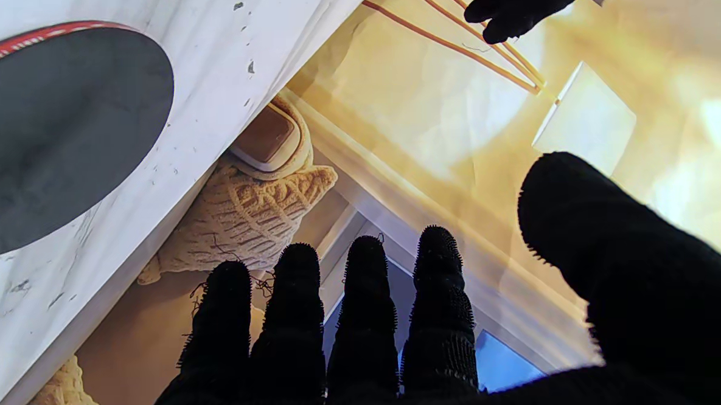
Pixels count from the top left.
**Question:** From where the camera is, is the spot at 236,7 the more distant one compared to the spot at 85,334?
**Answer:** no

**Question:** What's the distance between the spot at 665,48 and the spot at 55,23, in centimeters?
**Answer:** 105.8

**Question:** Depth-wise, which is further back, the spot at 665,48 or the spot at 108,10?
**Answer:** spot at 665,48

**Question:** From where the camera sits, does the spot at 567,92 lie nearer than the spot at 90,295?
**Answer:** no

